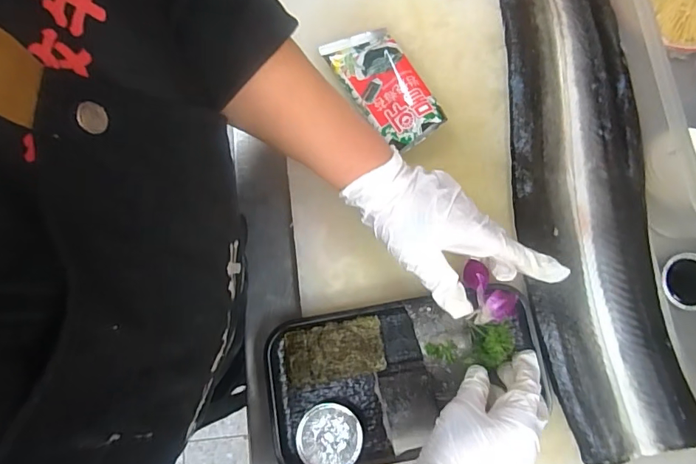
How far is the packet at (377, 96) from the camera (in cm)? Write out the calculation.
Opposite edges: (350, 36), (425, 138)
True span ≈ 12.8 cm
Span in the image = √((425 − 350)² + (138 − 36)²) = 127 px
Focal length ≈ 470 px
Distance = focal length × true span / span in the image = 470 × 12.8 / 127 = 47.4 cm
